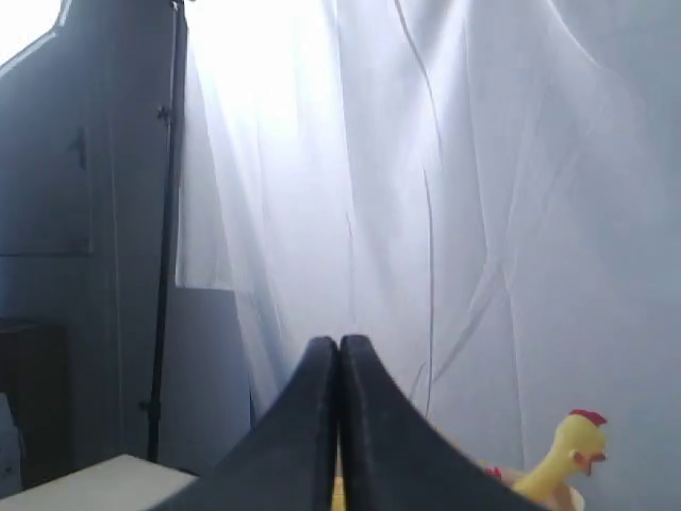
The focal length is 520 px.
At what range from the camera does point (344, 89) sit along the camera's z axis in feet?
3.36

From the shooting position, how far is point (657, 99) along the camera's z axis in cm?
70.4

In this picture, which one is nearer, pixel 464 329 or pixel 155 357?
pixel 464 329

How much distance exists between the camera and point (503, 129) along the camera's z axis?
0.83 metres

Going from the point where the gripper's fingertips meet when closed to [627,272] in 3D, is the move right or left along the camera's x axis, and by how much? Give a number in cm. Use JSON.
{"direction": "right", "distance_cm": 39.6}

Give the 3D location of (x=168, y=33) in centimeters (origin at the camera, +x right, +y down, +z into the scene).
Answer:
(-54.0, -63.5, 168.3)

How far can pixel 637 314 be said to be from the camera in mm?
717

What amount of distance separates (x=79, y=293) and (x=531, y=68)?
6.057 ft

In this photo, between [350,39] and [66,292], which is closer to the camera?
[350,39]

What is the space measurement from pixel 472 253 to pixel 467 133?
0.652 ft

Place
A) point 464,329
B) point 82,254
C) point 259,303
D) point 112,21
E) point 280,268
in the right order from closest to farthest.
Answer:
point 464,329
point 280,268
point 259,303
point 112,21
point 82,254

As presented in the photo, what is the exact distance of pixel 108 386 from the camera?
194.3 centimetres

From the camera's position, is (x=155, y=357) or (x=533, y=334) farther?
(x=155, y=357)

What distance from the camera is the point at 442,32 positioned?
2.969 feet

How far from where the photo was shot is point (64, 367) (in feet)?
6.71

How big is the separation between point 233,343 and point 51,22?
845 millimetres

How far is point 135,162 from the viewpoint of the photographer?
1.81 metres

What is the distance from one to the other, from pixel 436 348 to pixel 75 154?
66.76 inches

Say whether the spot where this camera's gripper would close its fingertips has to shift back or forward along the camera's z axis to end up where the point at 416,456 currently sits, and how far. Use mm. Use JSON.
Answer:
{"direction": "back", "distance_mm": 50}

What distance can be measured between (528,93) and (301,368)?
81.0 centimetres

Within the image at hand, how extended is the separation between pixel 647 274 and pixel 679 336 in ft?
0.29

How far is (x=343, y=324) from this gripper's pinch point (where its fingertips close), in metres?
0.91

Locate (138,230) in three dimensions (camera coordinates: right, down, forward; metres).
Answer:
(-0.687, -0.009, 1.816)

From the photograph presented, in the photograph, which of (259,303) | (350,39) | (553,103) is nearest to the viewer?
(553,103)

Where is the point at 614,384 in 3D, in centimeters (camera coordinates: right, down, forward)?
(38.2, 21.0, 73.2)

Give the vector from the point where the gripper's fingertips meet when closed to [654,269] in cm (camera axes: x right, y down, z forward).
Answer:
(42.2, 1.7, 58.5)

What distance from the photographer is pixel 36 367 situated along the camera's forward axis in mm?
1941
